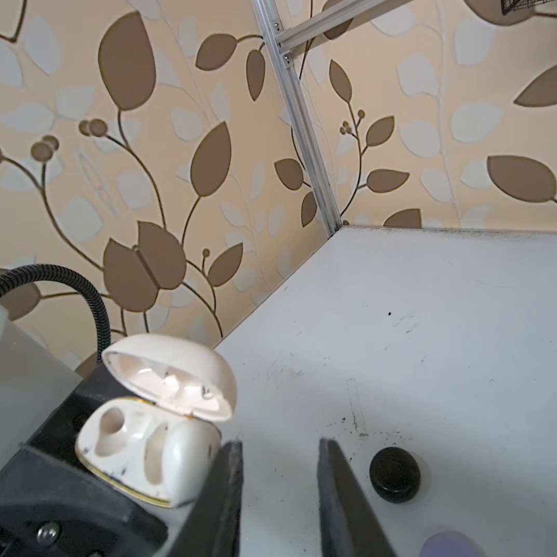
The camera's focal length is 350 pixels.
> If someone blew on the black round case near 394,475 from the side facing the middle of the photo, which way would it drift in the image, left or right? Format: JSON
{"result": "right"}
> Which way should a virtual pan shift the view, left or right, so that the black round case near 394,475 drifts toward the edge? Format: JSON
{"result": "left"}
